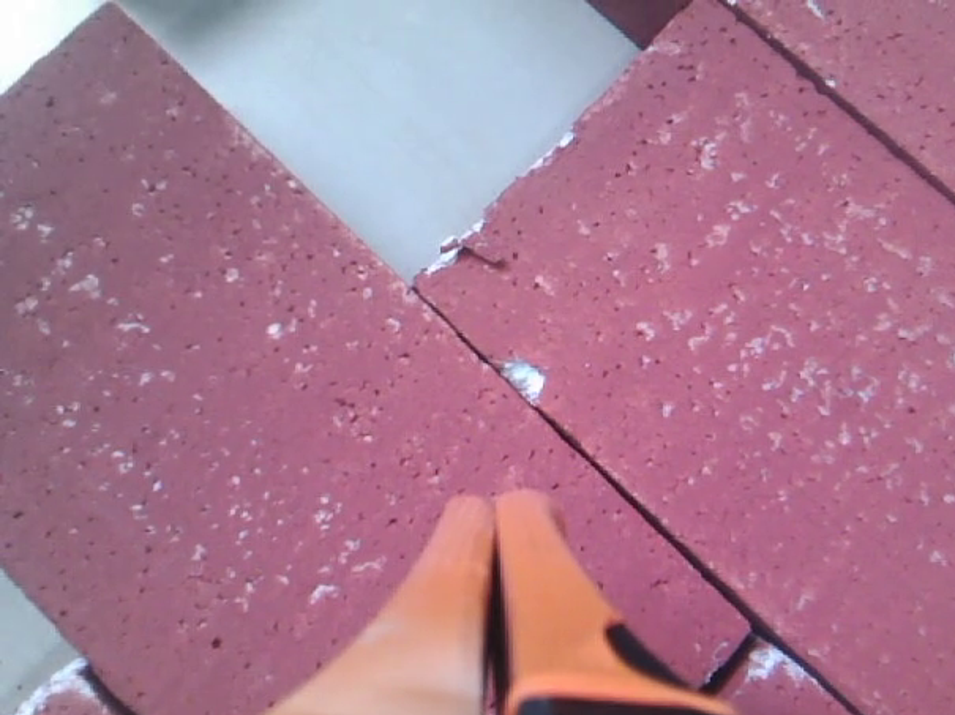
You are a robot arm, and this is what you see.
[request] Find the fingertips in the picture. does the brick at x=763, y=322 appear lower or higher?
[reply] higher
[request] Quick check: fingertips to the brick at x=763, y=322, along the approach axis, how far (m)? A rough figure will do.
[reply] 0.09 metres
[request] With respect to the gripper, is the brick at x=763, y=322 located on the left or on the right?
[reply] right
